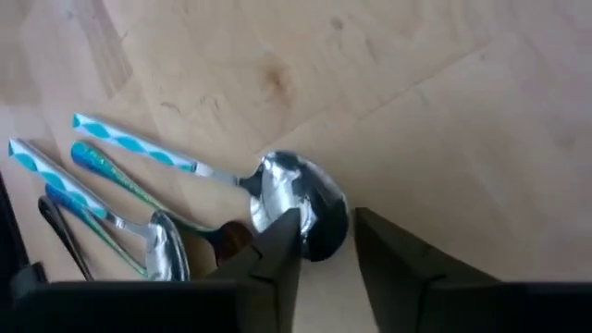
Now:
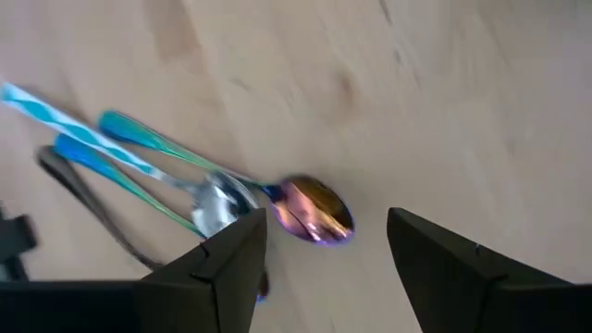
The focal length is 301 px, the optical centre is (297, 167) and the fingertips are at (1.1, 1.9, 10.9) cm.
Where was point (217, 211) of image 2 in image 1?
[159, 259]
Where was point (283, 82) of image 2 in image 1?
[209, 95]
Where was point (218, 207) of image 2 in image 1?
[160, 255]
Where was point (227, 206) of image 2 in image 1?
[166, 255]
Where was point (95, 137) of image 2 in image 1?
[63, 182]
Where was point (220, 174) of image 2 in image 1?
[162, 219]
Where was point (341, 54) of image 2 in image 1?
[267, 42]
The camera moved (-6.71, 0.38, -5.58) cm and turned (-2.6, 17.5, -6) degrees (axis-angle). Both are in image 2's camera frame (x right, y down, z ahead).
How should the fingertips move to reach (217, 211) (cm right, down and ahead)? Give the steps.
In image 1: (159, 259)
Lens distortion: small
With the camera's turn undone = (159, 259) rotated by (2.6, -17.5, 6) degrees = (17, 240)
Parallax in x = 17 - 217 = -200 px
Pixels from centre = 17 - 297 = -280 px
Depth = (focal length × move right - pixels from centre × move ahead) / parallax = (301 × (-6.71) - (-280) × (-5.58)) / (-200) = (-2019.71 - 1562.4) / (-200) = -3582.11 / (-200) = 17.9 cm
Right of the camera = (x - centre x) × depth / focal length = (217 - 297) × 17.9 / 301 = -4.8 cm
Down from the camera = (y - centre y) × depth / focal length = (211 - 167) × 17.9 / 301 = 2.6 cm
Offset = (right, down, depth) - fingertips = (-4.8, 2.6, 17.9) - (1.1, 1.9, 10.9) = (-5.9, 0.7, 7.0) cm
Would closing now pinch that exact spot? no
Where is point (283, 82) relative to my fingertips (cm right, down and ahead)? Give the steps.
In image 1: (209, 95)
Lens distortion: small
With the camera's turn undone = (209, 95) rotated by (2.6, -17.5, 6) degrees = (104, 53)
Parallax in x = 104 - 283 = -179 px
Pixels from centre = 104 - 297 = -193 px
Depth = (focal length × move right - pixels from centre × move ahead) / parallax = (301 × (-6.71) - (-193) × (-5.58)) / (-179) = (-2019.71 - 1076.94) / (-179) = -3096.65 / (-179) = 17.3 cm
Right of the camera = (x - centre x) × depth / focal length = (283 - 297) × 17.3 / 301 = -0.8 cm
Down from the camera = (y - centre y) × depth / focal length = (82 - 167) × 17.3 / 301 = -4.9 cm
Offset = (right, down, depth) - fingertips = (-0.8, -4.9, 17.3) - (1.1, 1.9, 10.9) = (-1.9, -6.8, 6.4) cm
Would closing now pinch that exact spot? no
